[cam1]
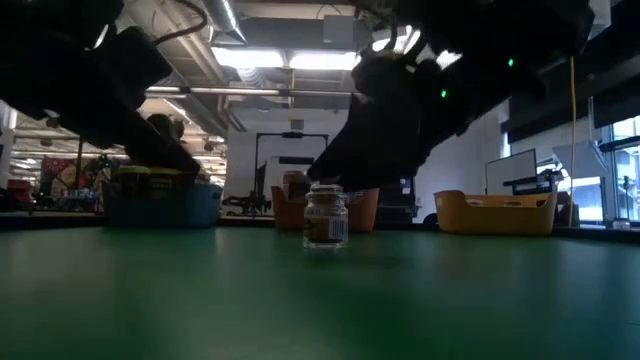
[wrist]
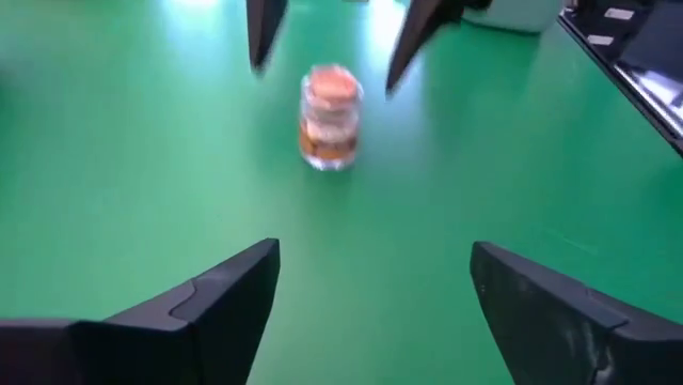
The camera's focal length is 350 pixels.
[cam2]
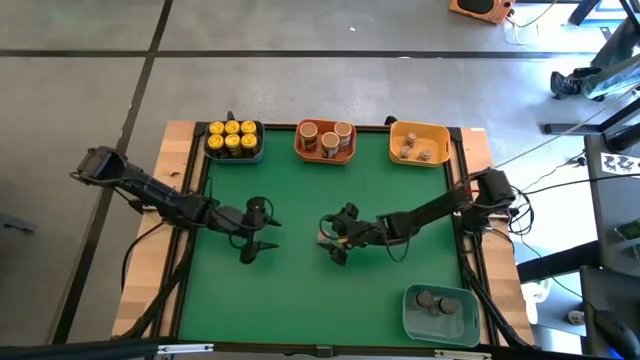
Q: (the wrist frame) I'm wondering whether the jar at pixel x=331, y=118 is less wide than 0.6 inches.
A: no
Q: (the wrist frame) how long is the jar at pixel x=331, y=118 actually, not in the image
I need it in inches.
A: 2.6 inches
